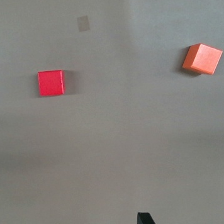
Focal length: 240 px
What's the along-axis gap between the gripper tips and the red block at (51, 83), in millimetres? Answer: 344 mm
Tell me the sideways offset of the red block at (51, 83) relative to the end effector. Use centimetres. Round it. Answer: left: 5 cm
